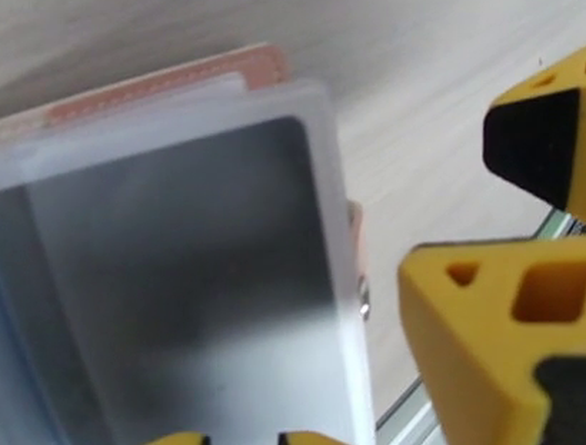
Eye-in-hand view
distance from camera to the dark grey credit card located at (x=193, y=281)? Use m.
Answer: 0.094 m
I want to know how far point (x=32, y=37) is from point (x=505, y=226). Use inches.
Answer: 8.5 in
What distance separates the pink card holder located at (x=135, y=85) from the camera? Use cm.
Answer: 11.1 cm
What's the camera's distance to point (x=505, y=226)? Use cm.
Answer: 25.6 cm
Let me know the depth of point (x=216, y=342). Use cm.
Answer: 9.8 cm
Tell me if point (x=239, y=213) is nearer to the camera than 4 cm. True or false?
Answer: False
